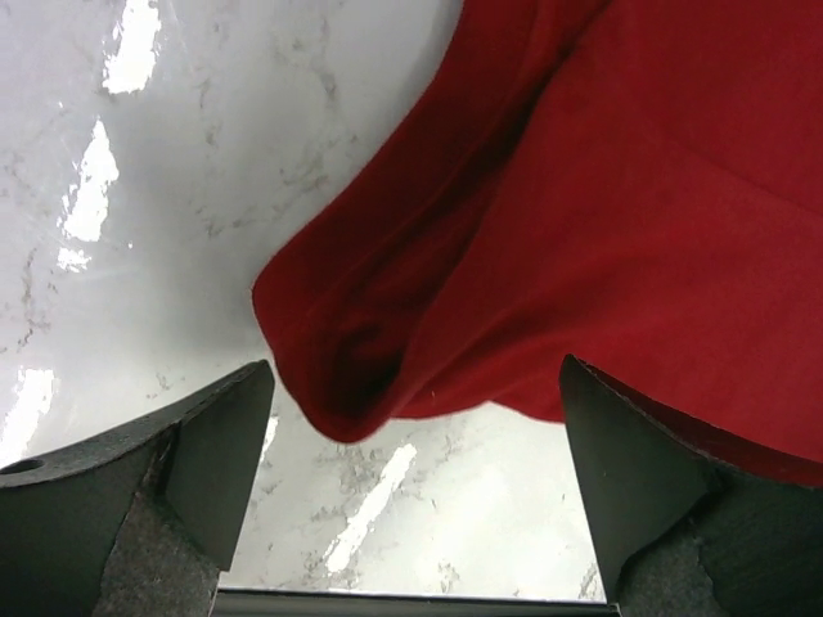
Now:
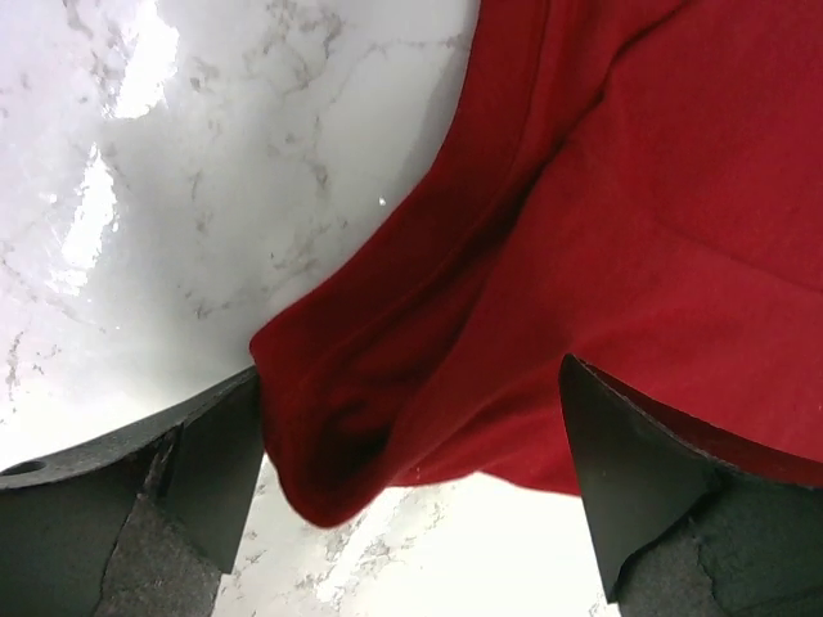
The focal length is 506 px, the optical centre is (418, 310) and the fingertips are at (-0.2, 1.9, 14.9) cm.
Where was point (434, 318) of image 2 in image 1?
[443, 237]
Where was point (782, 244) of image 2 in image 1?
[795, 168]
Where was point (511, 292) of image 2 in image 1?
[520, 204]
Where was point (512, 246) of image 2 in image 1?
[520, 155]
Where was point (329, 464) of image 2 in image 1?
[343, 385]
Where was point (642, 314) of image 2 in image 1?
[651, 235]
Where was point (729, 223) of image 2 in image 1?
[737, 141]
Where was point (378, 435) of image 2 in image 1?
[390, 362]
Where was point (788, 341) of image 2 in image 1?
[795, 271]
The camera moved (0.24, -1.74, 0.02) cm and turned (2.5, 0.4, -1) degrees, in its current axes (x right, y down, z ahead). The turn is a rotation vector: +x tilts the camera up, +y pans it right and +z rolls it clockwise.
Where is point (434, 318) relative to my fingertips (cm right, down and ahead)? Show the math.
Match in image 1: (443, 237)
Lens distortion: small
Corrected for the turn = (443, 237) rotated by (-2.5, -0.4, 1) degrees = (440, 260)
Disparity in y = 260 − 318 = -58 px
Pixels from centre = 260 − 310 = -50 px
Depth = (focal length × move down − pixels from centre × move ahead) ÷ disparity = (506 × (-1.74) − (-50) × 0.02) ÷ (-58) = (-880.44 − (-1)) ÷ (-58) = -879.44 ÷ (-58) = 15.2 cm
Right of the camera = (x − centre x) × depth ÷ focal length = (434 − 418) × 15.2 ÷ 506 = 0.5 cm
Down from the camera = (y − centre y) × depth ÷ focal length = (318 − 310) × 15.2 ÷ 506 = 0.2 cm
From the fingertips = (right, down, depth) − fingertips = (0.5, 0.2, 15.2) − (-0.2, 1.9, 14.9) = (0.7, -1.7, 0.3) cm
Would closing now pinch that exact spot? maybe
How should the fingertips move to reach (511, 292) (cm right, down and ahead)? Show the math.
Match in image 1: (520, 204)
Lens distortion: small
Corrected for the turn = (520, 204) rotated by (-2.5, -0.4, 1) degrees = (517, 229)
Disparity in y = 229 − 292 = -63 px
Pixels from centre = 229 − 310 = -81 px
Depth = (focal length × move down − pixels from centre × move ahead) ÷ disparity = (506 × (-1.74) − (-81) × 0.02) ÷ (-63) = (-880.44 − (-1.62)) ÷ (-63) = -878.82 ÷ (-63) = 13.9 cm
Right of the camera = (x − centre x) × depth ÷ focal length = (511 − 418) × 13.9 ÷ 506 = 2.6 cm
Down from the camera = (y − centre y) × depth ÷ focal length = (292 − 310) × 13.9 ÷ 506 = -0.5 cm
From the fingertips = (right, down, depth) − fingertips = (2.6, -0.5, 13.9) − (-0.2, 1.9, 14.9) = (2.8, -2.4, -1.0) cm
Would closing now pinch that exact spot? no
